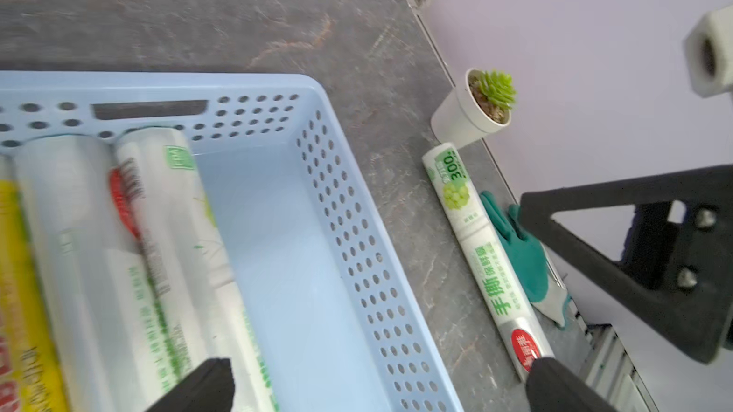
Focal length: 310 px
Taking min over x of the image's centre point and the roll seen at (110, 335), which would be picked, the object or the centre?
The object
Fill the blank with left or right so the sentence is correct for the camera view: 'The gripper is not to the ___ of the roll.'
Left
